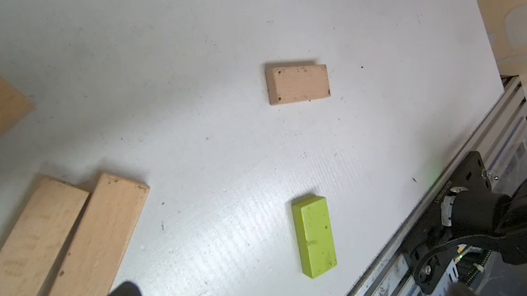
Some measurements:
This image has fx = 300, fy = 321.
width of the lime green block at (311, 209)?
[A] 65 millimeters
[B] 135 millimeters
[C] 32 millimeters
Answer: C
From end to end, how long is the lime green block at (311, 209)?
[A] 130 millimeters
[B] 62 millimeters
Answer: B
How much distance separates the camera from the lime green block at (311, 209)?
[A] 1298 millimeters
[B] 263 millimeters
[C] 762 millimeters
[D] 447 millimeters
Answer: B
